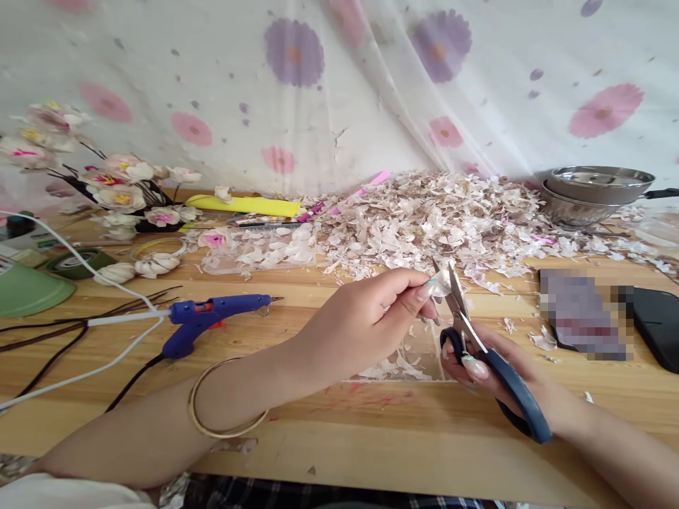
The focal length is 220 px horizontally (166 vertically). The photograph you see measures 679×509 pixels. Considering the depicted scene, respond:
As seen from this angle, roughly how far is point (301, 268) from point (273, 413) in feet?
0.82

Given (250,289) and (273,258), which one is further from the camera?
(273,258)

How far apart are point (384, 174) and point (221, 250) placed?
40.4 centimetres

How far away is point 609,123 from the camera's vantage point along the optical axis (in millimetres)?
325

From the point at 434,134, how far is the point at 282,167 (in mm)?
341

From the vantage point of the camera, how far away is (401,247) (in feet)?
1.26

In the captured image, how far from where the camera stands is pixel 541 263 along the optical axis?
34.1 cm

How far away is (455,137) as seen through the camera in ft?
1.23

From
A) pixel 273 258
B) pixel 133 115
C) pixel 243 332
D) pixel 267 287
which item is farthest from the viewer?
pixel 133 115

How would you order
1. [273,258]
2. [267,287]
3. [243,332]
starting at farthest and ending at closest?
[273,258] → [267,287] → [243,332]

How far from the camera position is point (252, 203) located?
1.794 feet

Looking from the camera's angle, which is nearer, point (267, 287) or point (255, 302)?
point (255, 302)

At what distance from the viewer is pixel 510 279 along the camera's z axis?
323mm

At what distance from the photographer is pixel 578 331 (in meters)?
0.25

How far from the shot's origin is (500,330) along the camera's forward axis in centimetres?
26.5

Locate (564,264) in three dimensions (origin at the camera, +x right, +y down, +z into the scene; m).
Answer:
(0.399, 0.023, 0.333)

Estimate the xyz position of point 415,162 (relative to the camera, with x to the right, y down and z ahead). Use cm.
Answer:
(16.8, -27.0, 47.0)

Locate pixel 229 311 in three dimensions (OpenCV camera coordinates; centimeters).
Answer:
(-13.0, 9.3, 29.7)

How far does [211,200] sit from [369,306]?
0.57m

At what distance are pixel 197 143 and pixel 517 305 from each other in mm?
744

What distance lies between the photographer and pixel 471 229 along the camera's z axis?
0.38 meters

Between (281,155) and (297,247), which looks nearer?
(297,247)

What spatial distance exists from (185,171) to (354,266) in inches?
16.64
